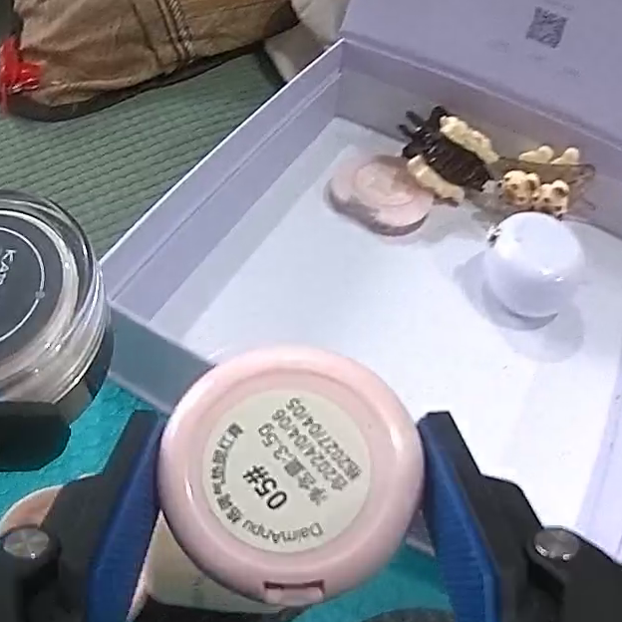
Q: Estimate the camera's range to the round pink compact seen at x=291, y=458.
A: Approx. 3.9 inches
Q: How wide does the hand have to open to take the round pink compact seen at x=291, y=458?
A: Approx. 1.8 inches
